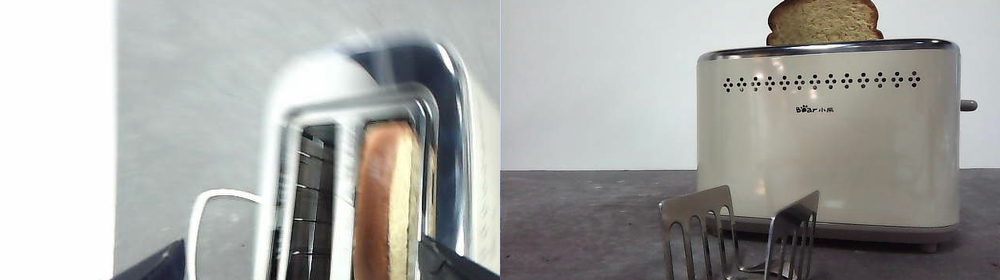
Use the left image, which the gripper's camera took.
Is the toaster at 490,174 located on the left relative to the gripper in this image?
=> no
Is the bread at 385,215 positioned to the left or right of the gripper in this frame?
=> right
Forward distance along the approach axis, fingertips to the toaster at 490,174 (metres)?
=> 0.166 m
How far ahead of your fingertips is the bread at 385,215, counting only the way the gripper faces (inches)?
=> 3.8 in
